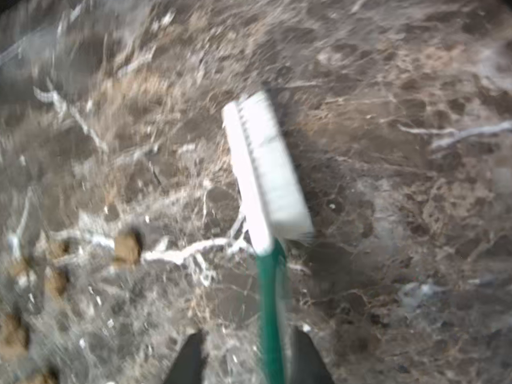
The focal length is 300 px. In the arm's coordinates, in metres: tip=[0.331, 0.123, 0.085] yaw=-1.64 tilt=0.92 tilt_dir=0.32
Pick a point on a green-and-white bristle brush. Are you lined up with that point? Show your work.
Green-and-white bristle brush: pixel (274, 203)
Going straight down, the gripper lands at: (309, 324)
Offset right in the picture ≈ -0.007 m
Offset up in the picture ≈ 0.055 m
Picture right, in the arm's axes = (cos(yaw), sin(yaw)) = (cos(-1.64), sin(-1.64)) = (-0.069, -0.998)
Picture up, in the arm's axes = (-sin(yaw), cos(yaw)) = (0.998, -0.069)
Move = offset right · picture right + offset up · picture up = -0.007 · (-0.069, -0.998) + 0.055 · (0.998, -0.069) = (0.055, 0.003) m
New position = tip + move = (0.331, 0.123) + (0.055, 0.003) = (0.386, 0.126) m
Length of the move = √(0.055² + 0.003²) = 0.055 m
Lined up (within 0.02 m)? 0.055 ≥ 0.02, so no
